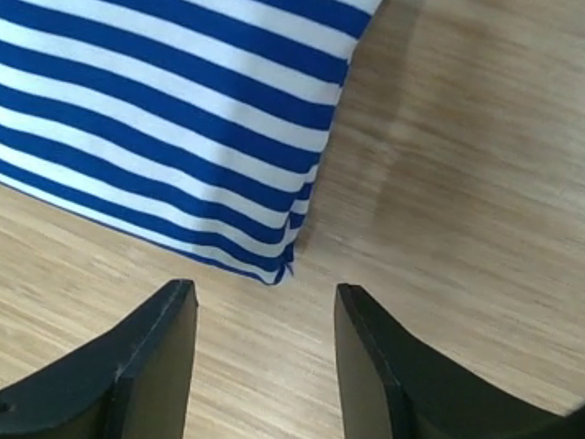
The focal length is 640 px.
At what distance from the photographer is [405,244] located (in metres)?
0.157

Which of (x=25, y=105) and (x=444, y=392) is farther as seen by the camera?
(x=25, y=105)

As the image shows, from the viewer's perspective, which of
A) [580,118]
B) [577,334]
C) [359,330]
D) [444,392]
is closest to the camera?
[444,392]

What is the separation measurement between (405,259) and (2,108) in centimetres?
10.1

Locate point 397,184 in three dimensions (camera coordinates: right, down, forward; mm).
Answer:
(24, -8, 150)

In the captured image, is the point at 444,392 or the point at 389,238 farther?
the point at 389,238

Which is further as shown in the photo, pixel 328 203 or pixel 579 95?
pixel 328 203

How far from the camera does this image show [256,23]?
0.401 feet

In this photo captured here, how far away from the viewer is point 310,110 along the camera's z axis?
0.414 ft

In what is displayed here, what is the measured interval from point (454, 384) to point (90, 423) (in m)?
0.047

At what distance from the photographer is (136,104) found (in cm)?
13.3

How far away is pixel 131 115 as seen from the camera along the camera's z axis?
134 millimetres

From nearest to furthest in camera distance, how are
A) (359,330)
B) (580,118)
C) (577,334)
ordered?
1. (359,330)
2. (580,118)
3. (577,334)

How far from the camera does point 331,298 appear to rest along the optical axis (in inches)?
6.71

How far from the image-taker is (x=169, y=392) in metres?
0.111

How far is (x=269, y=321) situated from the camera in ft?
0.591

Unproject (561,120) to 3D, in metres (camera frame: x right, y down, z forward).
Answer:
(0.055, -0.020, 0.133)

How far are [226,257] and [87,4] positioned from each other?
6.2 cm

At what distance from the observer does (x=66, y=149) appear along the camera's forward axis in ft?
0.469

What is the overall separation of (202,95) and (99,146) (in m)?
0.028

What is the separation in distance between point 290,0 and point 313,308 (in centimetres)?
8.4

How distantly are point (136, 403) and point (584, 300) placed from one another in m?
0.109

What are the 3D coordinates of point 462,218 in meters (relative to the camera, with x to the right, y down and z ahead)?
(0.039, 0.000, 0.149)
